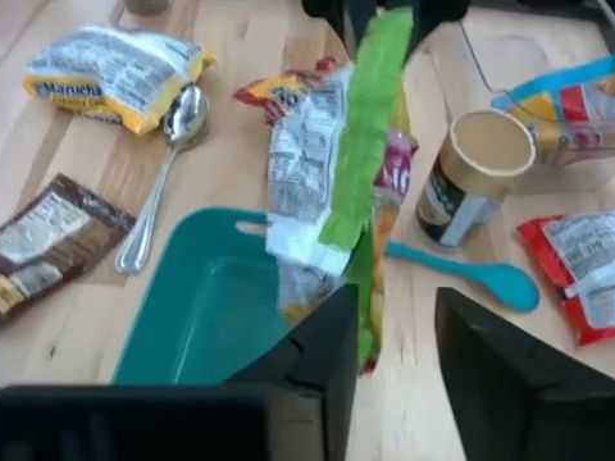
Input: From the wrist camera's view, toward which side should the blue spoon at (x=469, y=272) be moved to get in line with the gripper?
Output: left
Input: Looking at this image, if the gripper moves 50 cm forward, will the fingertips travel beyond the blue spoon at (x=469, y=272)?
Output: Yes.
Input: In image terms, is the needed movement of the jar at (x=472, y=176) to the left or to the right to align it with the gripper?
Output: left
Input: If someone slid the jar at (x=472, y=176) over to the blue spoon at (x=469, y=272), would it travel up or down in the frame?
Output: down
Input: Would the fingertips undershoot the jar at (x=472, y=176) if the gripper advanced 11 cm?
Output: Yes.
